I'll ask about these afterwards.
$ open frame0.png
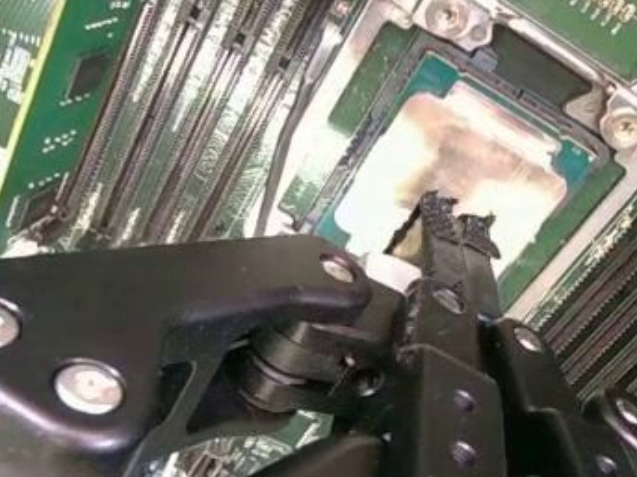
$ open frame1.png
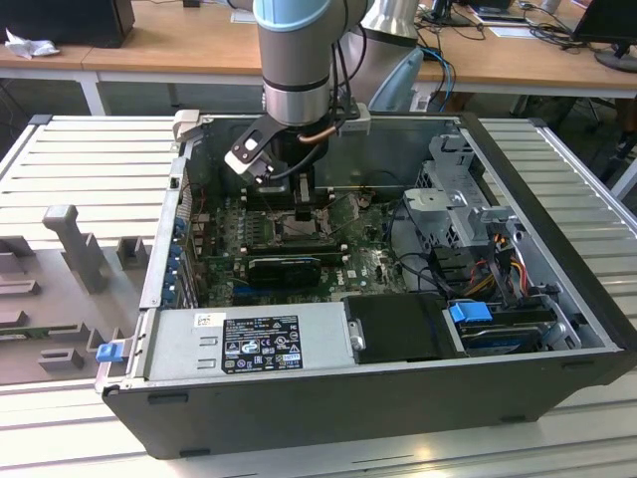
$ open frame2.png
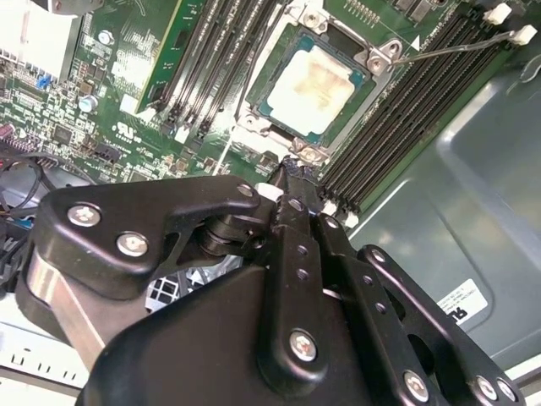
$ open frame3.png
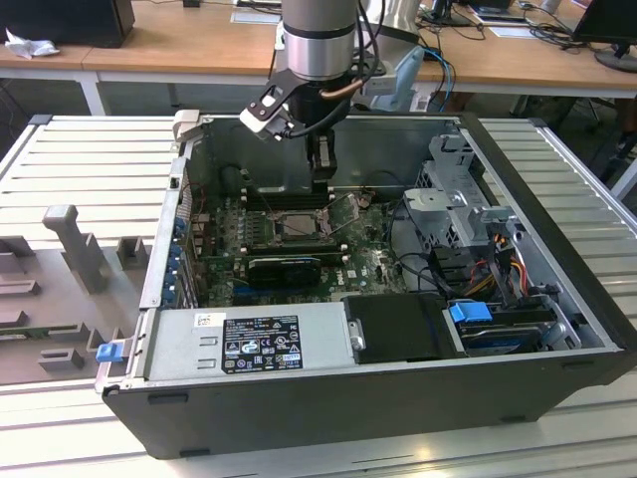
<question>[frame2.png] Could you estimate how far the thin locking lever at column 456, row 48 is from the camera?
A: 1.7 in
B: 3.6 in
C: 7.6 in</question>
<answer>C: 7.6 in</answer>
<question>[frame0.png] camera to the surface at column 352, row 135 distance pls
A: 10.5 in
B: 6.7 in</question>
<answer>B: 6.7 in</answer>
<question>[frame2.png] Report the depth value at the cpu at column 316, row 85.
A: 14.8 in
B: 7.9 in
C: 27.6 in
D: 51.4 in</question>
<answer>B: 7.9 in</answer>
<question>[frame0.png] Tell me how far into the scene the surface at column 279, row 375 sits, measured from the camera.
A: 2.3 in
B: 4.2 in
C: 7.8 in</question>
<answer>B: 4.2 in</answer>
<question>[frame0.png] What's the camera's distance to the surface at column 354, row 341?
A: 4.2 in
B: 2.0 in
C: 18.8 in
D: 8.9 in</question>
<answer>A: 4.2 in</answer>
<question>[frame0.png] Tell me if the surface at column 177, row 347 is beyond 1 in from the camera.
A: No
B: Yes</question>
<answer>B: Yes</answer>
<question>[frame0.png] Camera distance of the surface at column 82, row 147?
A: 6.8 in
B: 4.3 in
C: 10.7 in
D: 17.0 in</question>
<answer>A: 6.8 in</answer>
